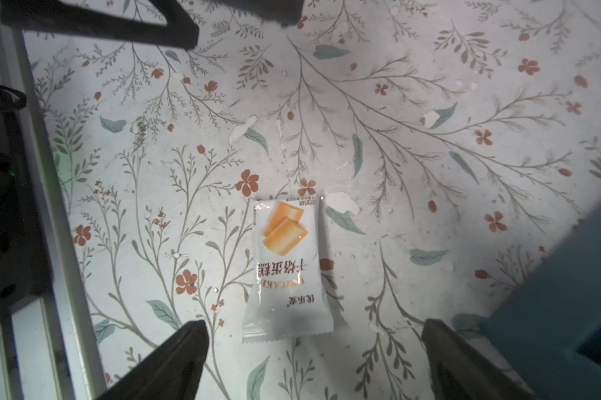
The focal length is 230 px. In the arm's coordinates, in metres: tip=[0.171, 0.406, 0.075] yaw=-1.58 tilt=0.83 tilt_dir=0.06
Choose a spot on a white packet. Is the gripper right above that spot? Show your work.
White packet: at (288, 310)
Spot straight below the gripper: (321, 324)
Gap right in the image ~ -0.020 m
Gap up in the image ~ 0.008 m
Image right, in the arm's axes = (cos(yaw), sin(yaw)) = (cos(-1.58), sin(-1.58)) = (-0.009, -1.000)
Image up, in the arm's axes = (-sin(yaw), cos(yaw)) = (1.000, -0.009)
Move = gap right * image right + gap up * image up = -0.020 * (-0.009, -1.000) + 0.008 * (1.000, -0.009) = (0.008, 0.020) m
Goal = tip + move = (0.171, 0.406) + (0.008, 0.020) = (0.179, 0.426) m
Distance to move = sqrt(0.008**2 + 0.020**2) = 0.022 m
Lined up (within 0.02 m)? 0.022 >= 0.02, so no
